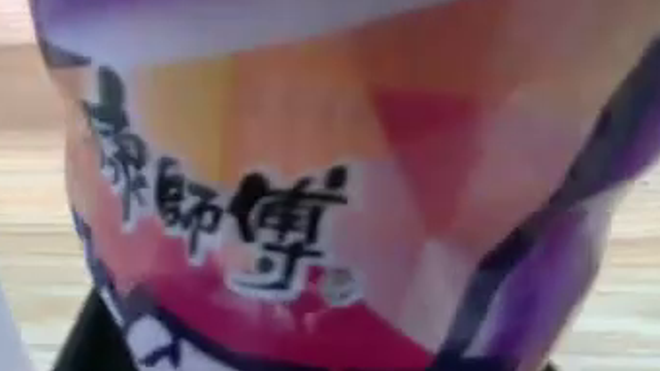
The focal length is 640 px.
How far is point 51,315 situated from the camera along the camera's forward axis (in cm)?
24.4

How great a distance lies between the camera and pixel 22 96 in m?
0.394

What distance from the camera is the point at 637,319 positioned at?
25.9 centimetres

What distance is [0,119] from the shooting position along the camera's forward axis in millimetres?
368

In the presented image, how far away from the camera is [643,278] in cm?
27.9

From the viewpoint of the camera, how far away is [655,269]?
0.933ft

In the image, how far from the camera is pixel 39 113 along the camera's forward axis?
375 mm

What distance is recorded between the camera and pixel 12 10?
17.52 inches
